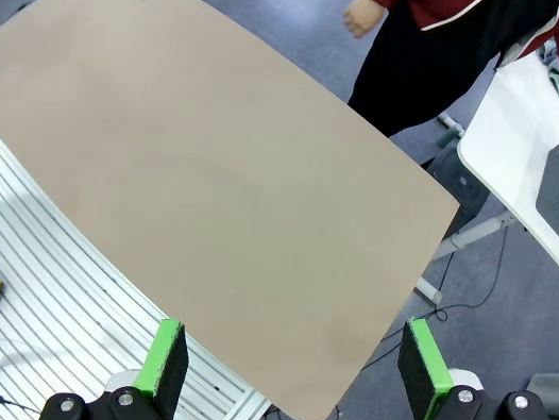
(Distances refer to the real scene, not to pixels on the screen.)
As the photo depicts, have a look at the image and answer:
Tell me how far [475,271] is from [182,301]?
5.543 feet

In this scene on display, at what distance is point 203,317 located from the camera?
24.90 inches

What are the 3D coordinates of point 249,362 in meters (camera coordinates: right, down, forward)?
(-0.052, 0.259, 0.622)

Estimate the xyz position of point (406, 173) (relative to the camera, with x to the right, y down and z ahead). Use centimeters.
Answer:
(28.4, -8.2, 83.1)

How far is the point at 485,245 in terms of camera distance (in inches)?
74.38

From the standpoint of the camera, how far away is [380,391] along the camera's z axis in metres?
1.518

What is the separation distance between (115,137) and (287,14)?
185.6 cm

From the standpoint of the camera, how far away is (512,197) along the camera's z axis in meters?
0.901

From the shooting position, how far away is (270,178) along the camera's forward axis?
2.463 feet

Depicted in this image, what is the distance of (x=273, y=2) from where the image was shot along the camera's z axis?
2204mm

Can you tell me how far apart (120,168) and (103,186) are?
4.8 centimetres

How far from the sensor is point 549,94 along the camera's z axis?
44.90 inches

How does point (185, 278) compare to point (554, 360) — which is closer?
point (185, 278)

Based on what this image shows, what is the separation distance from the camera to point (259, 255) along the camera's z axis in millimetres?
692

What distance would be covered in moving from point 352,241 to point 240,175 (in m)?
0.251

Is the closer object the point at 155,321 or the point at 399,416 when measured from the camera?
the point at 155,321

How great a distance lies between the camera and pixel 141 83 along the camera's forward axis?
0.768 m

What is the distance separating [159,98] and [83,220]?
0.984 feet

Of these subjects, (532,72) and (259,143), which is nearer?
(259,143)

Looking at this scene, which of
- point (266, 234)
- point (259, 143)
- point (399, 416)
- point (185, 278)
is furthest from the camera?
point (399, 416)

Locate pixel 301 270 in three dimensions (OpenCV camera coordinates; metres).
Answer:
(0.040, 0.111, 0.699)

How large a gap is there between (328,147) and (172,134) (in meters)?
0.325

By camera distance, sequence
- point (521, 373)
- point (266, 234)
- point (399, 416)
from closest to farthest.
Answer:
point (266, 234)
point (399, 416)
point (521, 373)
